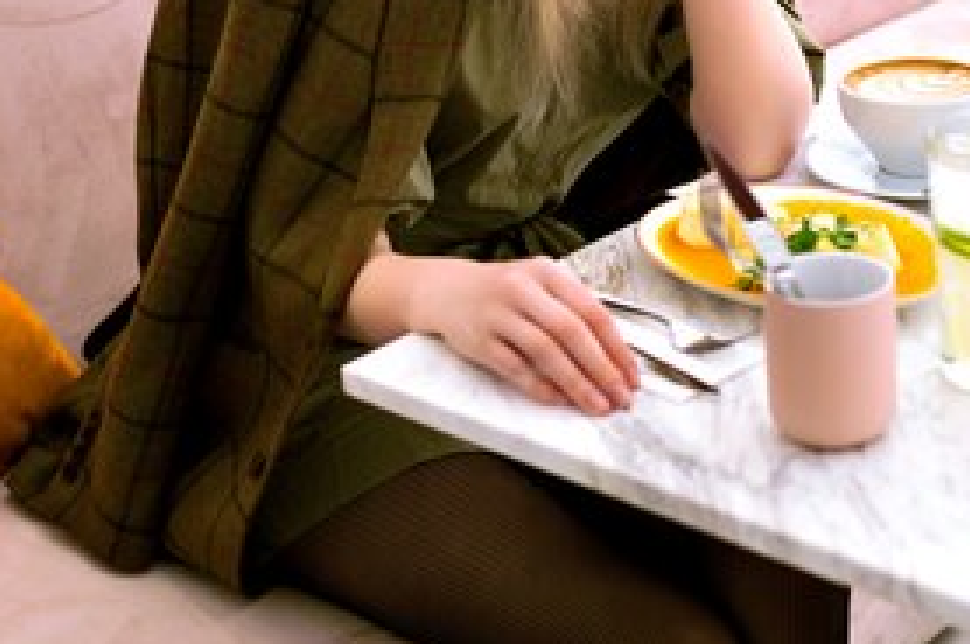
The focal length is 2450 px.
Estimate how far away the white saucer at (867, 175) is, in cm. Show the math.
Edge pixels: (805, 155), (926, 182)
True size across the line of sight ≈ 8.6 cm
Apparent size = √((926 - 805)² + (182 - 155)²) = 124 px
Distance = focal length · true size / apparent size = 2450 · 8.6 / 124 = 169.9 cm
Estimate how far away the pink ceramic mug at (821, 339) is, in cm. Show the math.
Edge pixels: (830, 251), (830, 451)
True size across the line of sight ≈ 10.3 cm
Apparent size = 451 - 251 = 200 px
Distance = focal length · true size / apparent size = 2450 · 10.3 / 200 = 126.2 cm
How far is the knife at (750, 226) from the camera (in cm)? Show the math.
Edge pixels: (716, 147), (784, 293)
True size across the line of sight ≈ 9.1 cm
Apparent size = √((784 - 716)² + (293 - 147)²) = 161 px
Distance = focal length · true size / apparent size = 2450 · 9.1 / 161 = 138.5 cm
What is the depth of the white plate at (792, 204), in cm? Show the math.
Edge pixels: (636, 241), (936, 241)
True size across the line of sight ≈ 18.5 cm
Apparent size = 936 - 636 = 300 px
Distance = focal length · true size / apparent size = 2450 · 18.5 / 300 = 151.1 cm
